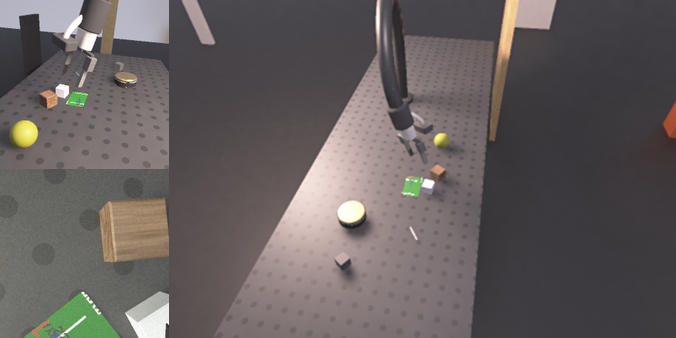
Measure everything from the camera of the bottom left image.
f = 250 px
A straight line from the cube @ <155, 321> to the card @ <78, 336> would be 6 cm long.
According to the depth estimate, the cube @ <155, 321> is 16 cm from the camera.
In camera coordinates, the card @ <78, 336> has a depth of 18 cm.
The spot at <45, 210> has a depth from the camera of 18 cm.
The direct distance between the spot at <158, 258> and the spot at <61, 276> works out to 8 cm.
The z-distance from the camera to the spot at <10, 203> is 18 cm.
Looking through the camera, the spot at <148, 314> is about 16 cm away.
